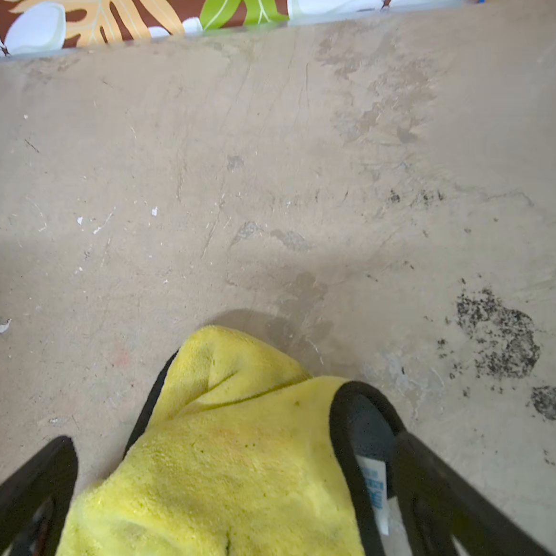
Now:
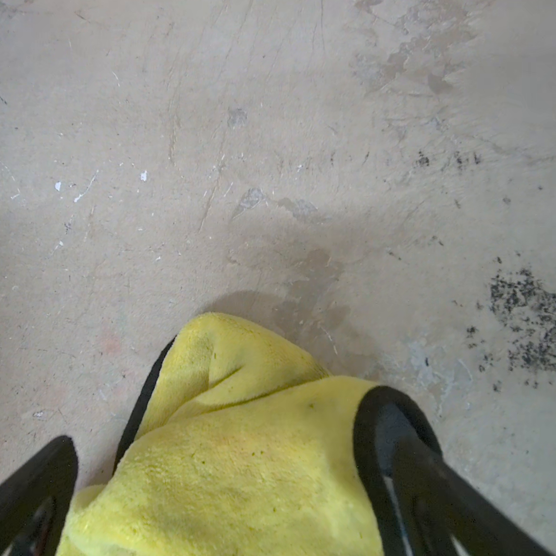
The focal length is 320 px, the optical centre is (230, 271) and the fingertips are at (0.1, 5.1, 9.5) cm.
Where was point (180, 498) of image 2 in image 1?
[181, 480]
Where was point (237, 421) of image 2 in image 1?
[232, 416]
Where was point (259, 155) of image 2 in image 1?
[254, 194]
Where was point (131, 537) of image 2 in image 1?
[138, 510]
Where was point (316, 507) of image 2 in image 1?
[301, 492]
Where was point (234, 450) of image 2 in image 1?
[229, 442]
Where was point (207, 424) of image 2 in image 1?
[206, 418]
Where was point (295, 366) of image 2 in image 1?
[284, 371]
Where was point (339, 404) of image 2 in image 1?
[319, 398]
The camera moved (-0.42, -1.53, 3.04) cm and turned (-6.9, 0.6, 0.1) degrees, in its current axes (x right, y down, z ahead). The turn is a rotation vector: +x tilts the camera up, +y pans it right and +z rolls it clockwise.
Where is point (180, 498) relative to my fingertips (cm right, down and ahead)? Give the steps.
Same point in image 1: (181, 480)
Lens distortion: small
With the camera's turn undone = (181, 480) rotated by (6.9, -0.6, -0.1) degrees = (181, 429)
Disparity in y = 429 − 498 = -69 px
Pixels from centre = 429 − 271 = 158 px
Depth = (focal length × move down − pixels from centre × move ahead) ÷ disparity = (320 × (-1.53) − 158 × 3.04) ÷ (-69) = (-489.6 − 480.32) ÷ (-69) = -969.92 ÷ (-69) = 14.1 cm
Right of the camera ≈ -2.2 cm
Down from the camera ≈ 9.4 cm
Offset = (right, down, depth) − fingertips = (-2.2, 9.4, 14.1) − (0.1, 5.1, 9.5) = (-2.3, 4.3, 4.6) cm
Between the fingers? no
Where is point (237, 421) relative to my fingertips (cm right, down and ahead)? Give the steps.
Same point in image 1: (232, 416)
Lens distortion: small
With the camera's turn undone = (232, 416) rotated by (6.9, -0.6, -0.1) degrees = (229, 372)
Disparity in y = 372 − 421 = -49 px
Pixels from centre = 372 − 271 = 101 px
Depth = (focal length × move down − pixels from centre × move ahead) ÷ disparity = (320 × (-1.53) − 101 × 3.04) ÷ (-49) = (-489.6 − 307.04) ÷ (-49) = -796.64 ÷ (-49) = 16.3 cm
Right of the camera ≈ 0.4 cm
Down from the camera ≈ 7.1 cm
Offset = (right, down, depth) − fingertips = (0.4, 7.1, 16.3) − (0.1, 5.1, 9.5) = (0.3, 2.0, 6.8) cm
Between the fingers? no
